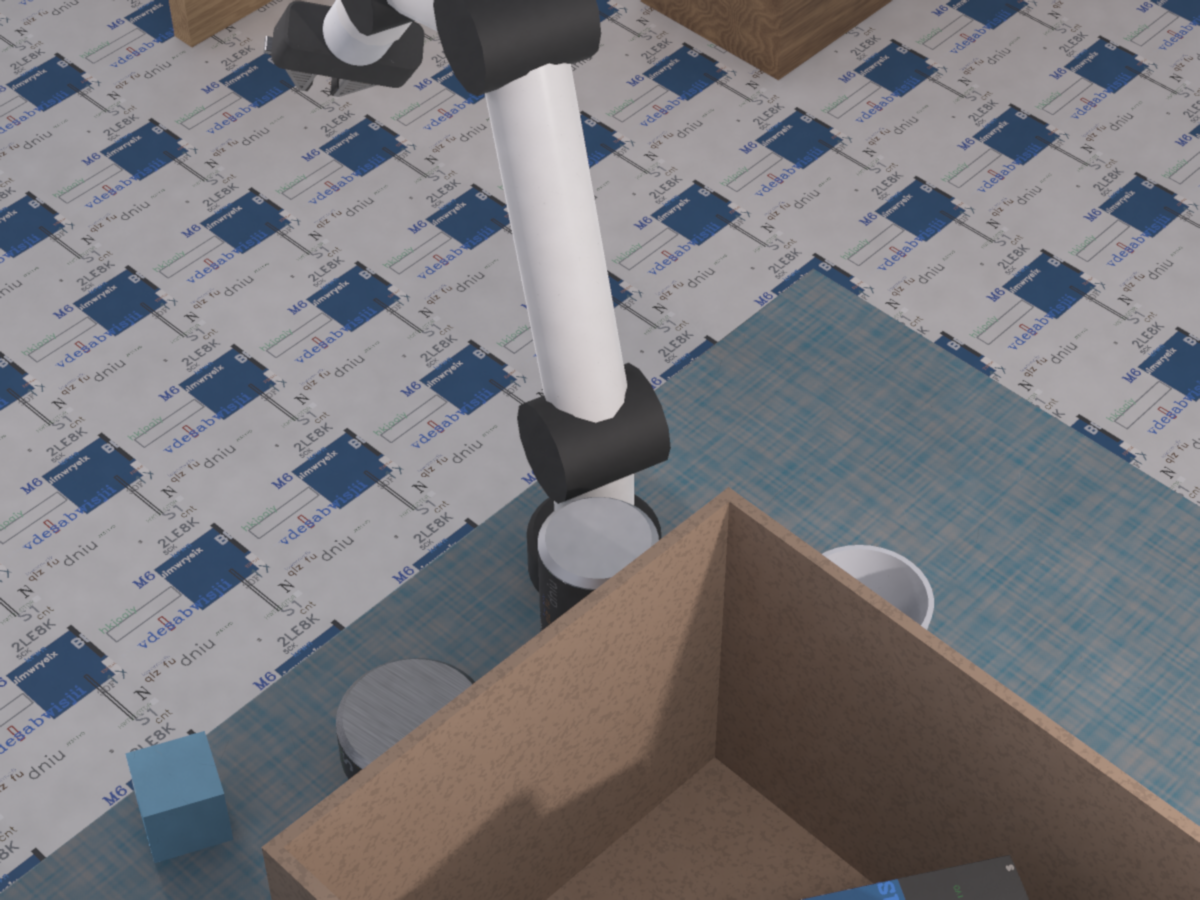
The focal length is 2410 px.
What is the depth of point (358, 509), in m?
2.31
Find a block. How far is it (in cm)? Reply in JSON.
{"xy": [179, 796], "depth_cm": 128.7}
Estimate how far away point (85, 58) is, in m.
2.79
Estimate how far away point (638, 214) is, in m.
2.60
